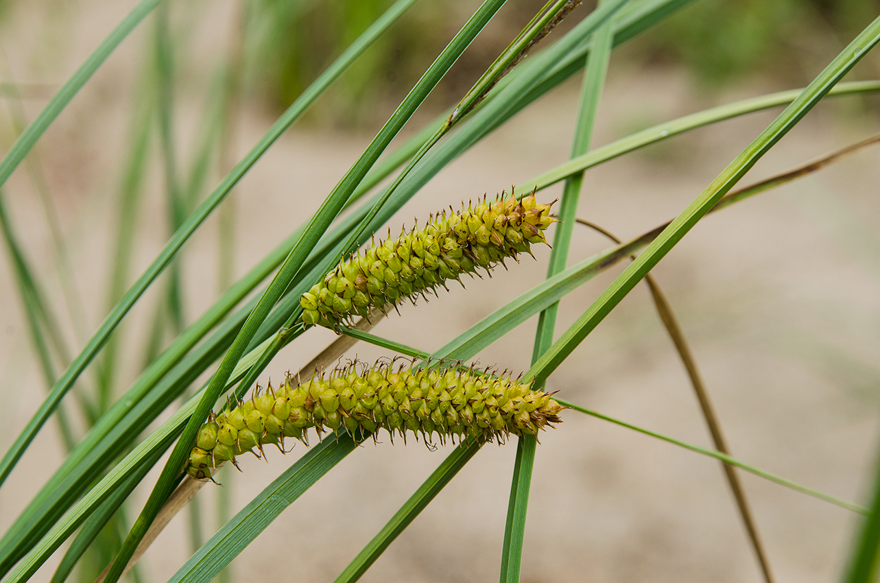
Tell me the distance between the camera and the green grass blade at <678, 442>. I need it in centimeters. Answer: It's 9.3 cm away.
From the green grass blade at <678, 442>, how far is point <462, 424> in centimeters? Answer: It comes to 3.1 cm.
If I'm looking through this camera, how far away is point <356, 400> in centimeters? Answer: The depth is 7.7 cm.
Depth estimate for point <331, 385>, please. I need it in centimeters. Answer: Roughly 7.7 cm from the viewpoint.
